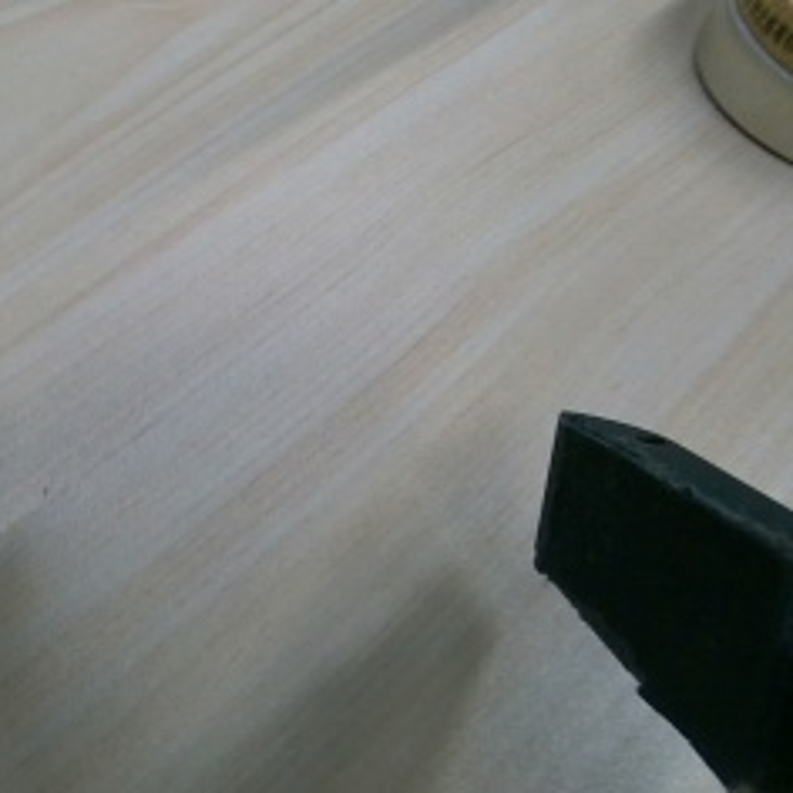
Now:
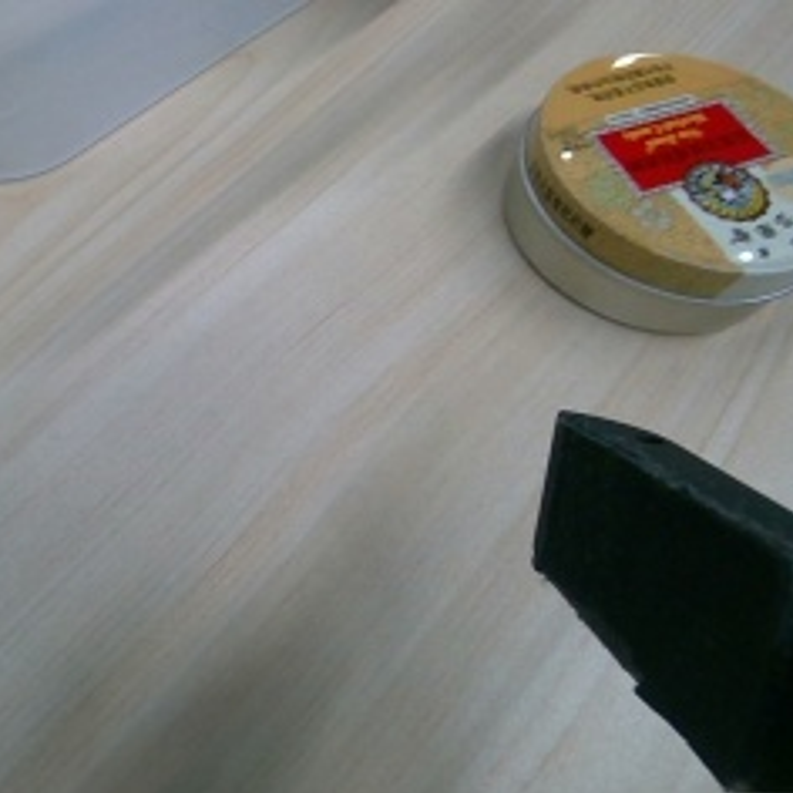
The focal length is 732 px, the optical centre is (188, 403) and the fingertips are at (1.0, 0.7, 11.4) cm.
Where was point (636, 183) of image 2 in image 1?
out of view
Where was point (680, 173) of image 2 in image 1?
out of view
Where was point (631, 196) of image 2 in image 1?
out of view
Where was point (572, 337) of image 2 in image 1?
[777, 190]
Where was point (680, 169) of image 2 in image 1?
out of view
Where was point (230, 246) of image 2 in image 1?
[397, 76]
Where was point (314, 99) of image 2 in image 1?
out of view
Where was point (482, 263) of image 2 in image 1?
[673, 111]
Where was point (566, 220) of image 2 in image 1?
[789, 51]
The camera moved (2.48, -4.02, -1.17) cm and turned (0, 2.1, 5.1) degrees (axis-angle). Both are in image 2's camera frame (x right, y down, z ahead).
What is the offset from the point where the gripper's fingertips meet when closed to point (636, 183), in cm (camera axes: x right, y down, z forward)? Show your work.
Match in image 1: out of view, so can't triangulate
Estimated depth: about 16.0 cm
Right of the camera = (x - centre x) * depth / focal length = (636 - 188) * 16.0 / 732 = 9.8 cm
Down from the camera = (y - centre y) * depth / focal length = (183 - 403) * 16.0 / 732 = -4.8 cm
Offset = (right, down, depth) - fingertips = (9.8, -4.8, 16.0) - (1.0, 0.7, 11.4) = (8.8, -5.5, 4.6) cm
Would closing now pinch that exact spot? no
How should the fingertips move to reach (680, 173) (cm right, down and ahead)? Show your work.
Match in image 1: out of view, so can't triangulate
Estimated depth: about 16.1 cm
Right of the camera = (x - centre x) * depth / focal length = (680 - 188) * 16.1 / 732 = 10.8 cm
Down from the camera = (y - centre y) * depth / focal length = (173 - 403) * 16.1 / 732 = -5.1 cm
Offset = (right, down, depth) - fingertips = (10.8, -5.1, 16.1) - (1.0, 0.7, 11.4) = (9.8, -5.8, 4.7) cm
Would closing now pinch that exact spot? no
